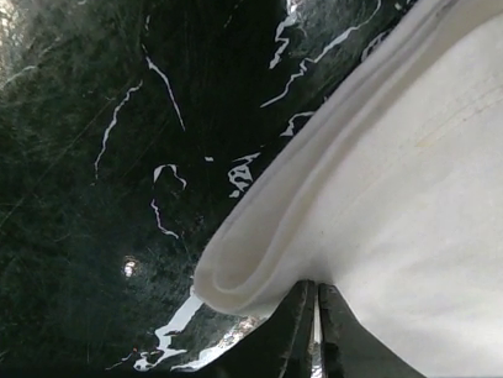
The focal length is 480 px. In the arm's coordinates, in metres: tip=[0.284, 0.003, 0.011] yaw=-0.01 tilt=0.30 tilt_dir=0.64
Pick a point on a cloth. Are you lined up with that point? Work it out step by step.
Cloth: at (450, 189)
Where the gripper would land: (313, 291)
Offset right in the picture ≈ 0.039 m
Offset up in the picture ≈ 0.033 m
Picture right, in the arm's axes = (cos(yaw), sin(yaw)) = (cos(-0.01), sin(-0.01)) = (1.000, -0.010)
Picture up, in the arm's axes = (-sin(yaw), cos(yaw)) = (0.010, 1.000)
Move = offset right · picture right + offset up · picture up = 0.039 · (1.000, -0.010) + 0.033 · (0.010, 1.000) = (0.039, 0.033) m
New position = tip + move = (0.284, 0.003) + (0.039, 0.033) = (0.323, 0.036) m
Distance to move = √(0.039² + 0.033²) = 0.051 m
Lined up (within 0.02 m)? 0.051 ≥ 0.02, so no
